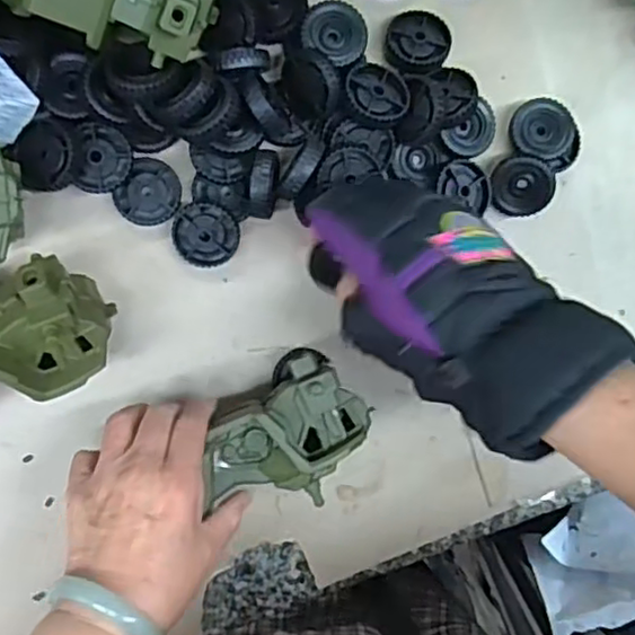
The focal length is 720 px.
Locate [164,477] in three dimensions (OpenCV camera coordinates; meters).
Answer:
(-0.085, 0.088, 0.399)

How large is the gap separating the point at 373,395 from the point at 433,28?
261mm

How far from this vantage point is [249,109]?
0.456 m

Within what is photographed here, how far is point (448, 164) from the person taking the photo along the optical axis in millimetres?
504

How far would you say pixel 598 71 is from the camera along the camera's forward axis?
53.5 cm

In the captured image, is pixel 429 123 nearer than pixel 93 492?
No

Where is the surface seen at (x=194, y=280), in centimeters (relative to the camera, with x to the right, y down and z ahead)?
(-8.5, -2.6, 50.0)

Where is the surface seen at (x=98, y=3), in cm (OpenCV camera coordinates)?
(-12.2, -17.4, 40.3)

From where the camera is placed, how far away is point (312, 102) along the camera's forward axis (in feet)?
1.576

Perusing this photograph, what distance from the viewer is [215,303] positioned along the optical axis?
1.649 feet

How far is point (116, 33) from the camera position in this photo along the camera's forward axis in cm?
45.0

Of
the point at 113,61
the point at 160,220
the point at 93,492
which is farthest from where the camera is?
the point at 160,220

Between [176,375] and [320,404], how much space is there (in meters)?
0.112

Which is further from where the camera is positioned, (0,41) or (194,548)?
(0,41)

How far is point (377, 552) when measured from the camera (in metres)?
0.526

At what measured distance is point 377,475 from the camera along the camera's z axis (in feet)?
1.731

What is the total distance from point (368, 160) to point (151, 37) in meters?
0.156

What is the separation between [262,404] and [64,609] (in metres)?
0.160

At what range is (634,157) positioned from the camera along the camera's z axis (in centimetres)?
54.6

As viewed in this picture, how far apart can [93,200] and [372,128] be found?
0.193m

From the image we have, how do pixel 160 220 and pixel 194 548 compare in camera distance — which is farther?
pixel 160 220

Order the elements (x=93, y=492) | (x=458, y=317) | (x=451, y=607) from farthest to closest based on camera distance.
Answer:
(x=451, y=607) → (x=93, y=492) → (x=458, y=317)
